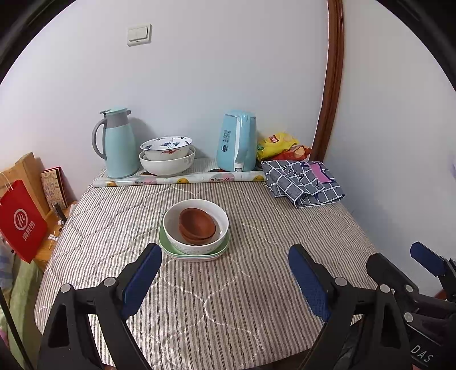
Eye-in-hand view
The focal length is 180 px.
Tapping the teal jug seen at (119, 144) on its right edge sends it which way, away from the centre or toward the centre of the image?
away from the centre
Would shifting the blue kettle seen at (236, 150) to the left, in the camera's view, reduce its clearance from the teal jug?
yes
